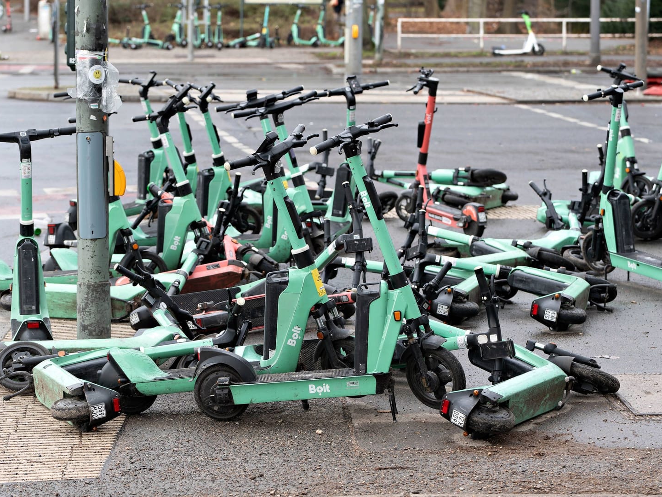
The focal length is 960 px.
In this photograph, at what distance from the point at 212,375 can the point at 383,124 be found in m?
1.73

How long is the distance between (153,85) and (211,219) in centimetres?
142

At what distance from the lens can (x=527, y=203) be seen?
1160 cm

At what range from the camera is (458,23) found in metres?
41.7

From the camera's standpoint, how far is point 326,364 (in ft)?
18.0

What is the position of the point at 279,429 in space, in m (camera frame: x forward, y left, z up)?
(5.08, 0.27, -0.95)

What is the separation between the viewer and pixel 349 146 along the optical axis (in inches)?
205

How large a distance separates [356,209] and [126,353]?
1670 mm

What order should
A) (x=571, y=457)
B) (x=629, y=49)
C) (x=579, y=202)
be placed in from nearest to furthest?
(x=571, y=457) < (x=579, y=202) < (x=629, y=49)

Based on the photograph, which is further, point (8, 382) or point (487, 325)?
point (487, 325)

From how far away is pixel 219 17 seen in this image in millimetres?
35500

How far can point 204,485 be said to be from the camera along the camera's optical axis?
4400 mm

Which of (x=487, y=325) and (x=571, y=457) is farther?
(x=487, y=325)

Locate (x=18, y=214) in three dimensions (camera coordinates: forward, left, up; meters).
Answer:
(10.75, 3.54, 0.39)

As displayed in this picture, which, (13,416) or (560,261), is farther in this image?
(560,261)

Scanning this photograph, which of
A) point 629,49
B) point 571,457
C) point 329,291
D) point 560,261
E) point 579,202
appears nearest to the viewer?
point 571,457

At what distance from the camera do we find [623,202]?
7.91 meters

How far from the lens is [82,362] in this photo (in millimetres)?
5371

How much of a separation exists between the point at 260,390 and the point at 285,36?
114 feet

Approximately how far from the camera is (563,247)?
337 inches

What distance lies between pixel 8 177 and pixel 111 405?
29.1ft

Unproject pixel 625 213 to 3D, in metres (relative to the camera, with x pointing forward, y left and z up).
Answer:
(7.95, -2.41, 0.28)

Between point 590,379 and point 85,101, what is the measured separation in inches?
135
